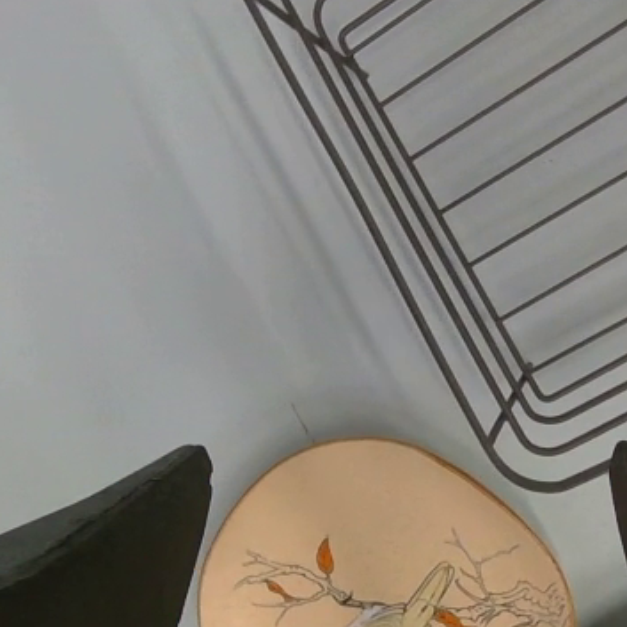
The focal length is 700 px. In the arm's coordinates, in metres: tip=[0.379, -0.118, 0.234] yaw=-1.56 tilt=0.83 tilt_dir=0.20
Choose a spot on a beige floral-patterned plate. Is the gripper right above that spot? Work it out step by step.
Beige floral-patterned plate: at (388, 620)
Spot straight below the gripper: (496, 382)
Gap right in the picture: about -0.059 m
Gap up in the picture: about -0.132 m
Picture right, in the arm's axes = (cos(yaw), sin(yaw)) = (cos(-1.56), sin(-1.56)) = (0.011, -1.000)
Picture up, in the arm's axes = (-sin(yaw), cos(yaw)) = (1.000, 0.011)
Move = gap right * picture right + gap up * picture up = -0.059 * (0.011, -1.000) + (-0.132) * (1.000, 0.011) = (-0.133, 0.058) m
Goal = tip + move = (0.379, -0.118) + (-0.133, 0.058) = (0.246, -0.060) m
Distance to move = sqrt((-0.133)^2 + 0.058^2) = 0.145 m
Lined up (within 0.02 m)? 0.145 >= 0.02, so no
